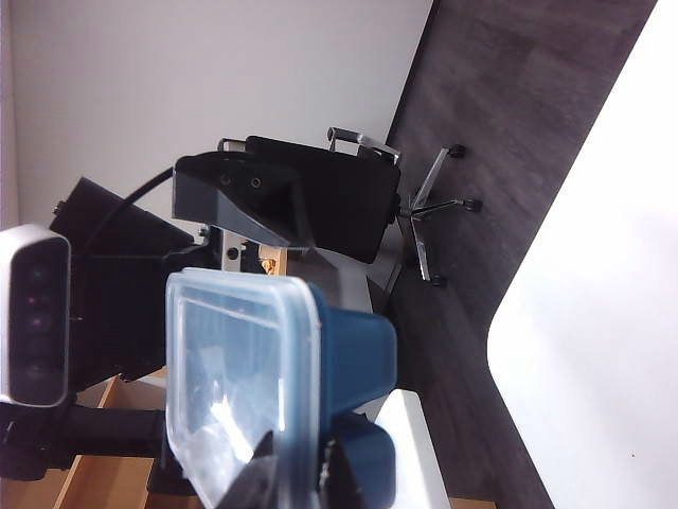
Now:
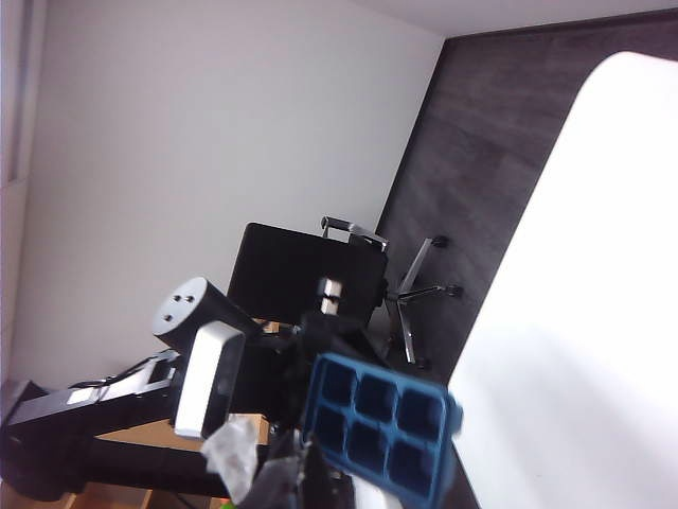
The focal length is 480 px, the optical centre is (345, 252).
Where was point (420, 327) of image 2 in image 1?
[434, 242]
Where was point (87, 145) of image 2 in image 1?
[70, 56]
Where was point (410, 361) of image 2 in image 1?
[425, 278]
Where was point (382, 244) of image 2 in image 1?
[394, 156]
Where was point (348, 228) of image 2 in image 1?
[356, 140]
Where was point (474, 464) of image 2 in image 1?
[529, 427]
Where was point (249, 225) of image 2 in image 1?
[249, 138]
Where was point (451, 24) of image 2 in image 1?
out of view
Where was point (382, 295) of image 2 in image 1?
[395, 211]
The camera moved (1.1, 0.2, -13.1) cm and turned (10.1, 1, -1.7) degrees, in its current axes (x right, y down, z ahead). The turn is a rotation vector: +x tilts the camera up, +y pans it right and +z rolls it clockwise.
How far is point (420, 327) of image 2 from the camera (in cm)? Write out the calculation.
In image 1: (434, 242)
Lens distortion: small
Corrected for the turn = (434, 242) rotated by (-10.1, -1, 1.7) degrees = (425, 330)
Disparity in x = 425 - 420 = 5 px, too small to triangulate
Estimated depth ≈ 252.2 cm
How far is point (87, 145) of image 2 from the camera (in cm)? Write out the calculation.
In image 1: (70, 56)
Lens distortion: small
Corrected for the turn = (70, 56) rotated by (-10.1, -1, 1.7) degrees = (79, 140)
Disparity in x = 79 - 87 = -8 px, too small to triangulate
Estimated depth ≈ 327.5 cm
